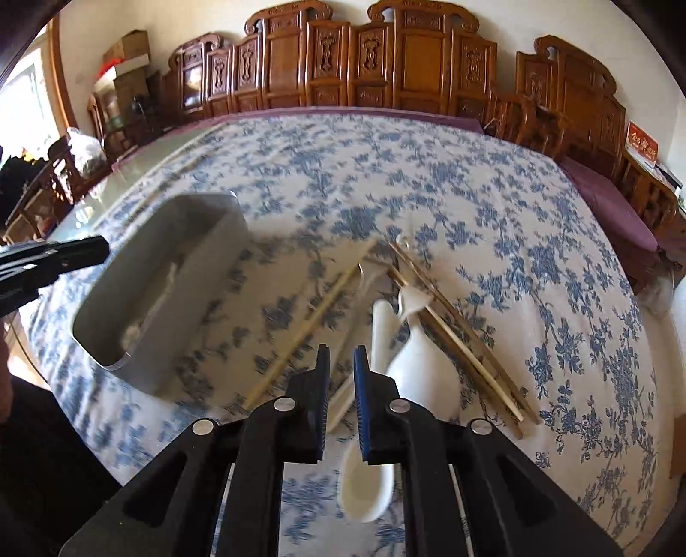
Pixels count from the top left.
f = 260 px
Q: Distance from camera: which is greater, the pale chopstick at (308, 325) or the surface at (427, 215)?
A: surface at (427, 215)
Q: Which is nearer in depth, the surface at (399, 505) or the surface at (321, 294)?
A: surface at (399, 505)
Q: Can you measure the tray at (188, 295) to the surface at (463, 447) (millimetres)? Leave out the unit.
A: 212
